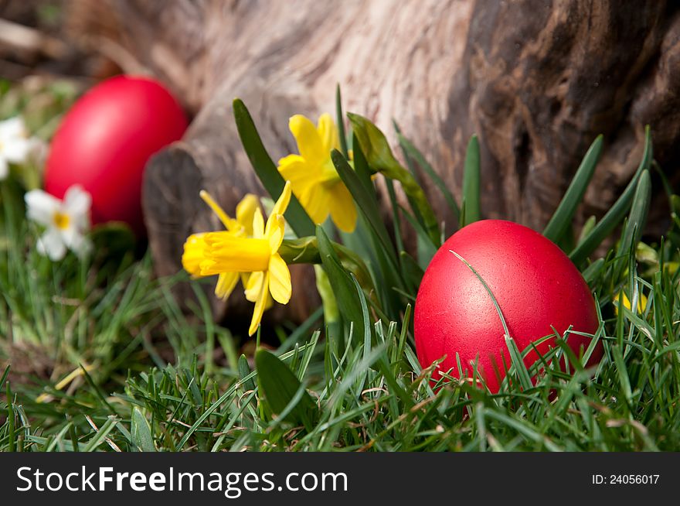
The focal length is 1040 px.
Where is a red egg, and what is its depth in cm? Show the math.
Pixel: (515, 291)
Edge pixels: (414, 322), (583, 280)
Apparent size = √((583 - 414)² + (322 - 280)²) = 174 px
Actual size ≈ 4.2 cm
Distance = focal length · actual size / apparent size = 1040 · 4.2 / 174 = 25.1 cm
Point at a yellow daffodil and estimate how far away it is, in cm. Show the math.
Pixel: (249, 258)
Edge pixels: (256, 209), (256, 329)
Apparent size = 329 - 209 = 120 px
Actual size ≈ 3.0 cm
Distance = focal length · actual size / apparent size = 1040 · 3.0 / 120 = 26.0 cm
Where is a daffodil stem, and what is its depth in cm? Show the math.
Pixel: (313, 257)
Edge pixels: (282, 243), (370, 275)
Apparent size = √((370 - 282)² + (275 - 243)²) = 94 px
Actual size ≈ 2.4 cm
Distance = focal length · actual size / apparent size = 1040 · 2.4 / 94 = 26.6 cm
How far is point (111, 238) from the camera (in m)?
0.413
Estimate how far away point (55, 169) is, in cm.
42.0
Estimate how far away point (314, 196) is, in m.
0.287
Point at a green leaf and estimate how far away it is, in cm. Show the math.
Pixel: (269, 169)
Edge pixels: (233, 101), (306, 234)
Apparent size = √((306 - 233)² + (234 - 101)²) = 152 px
Actual size ≈ 4.0 cm
Distance = focal length · actual size / apparent size = 1040 · 4.0 / 152 = 27.4 cm
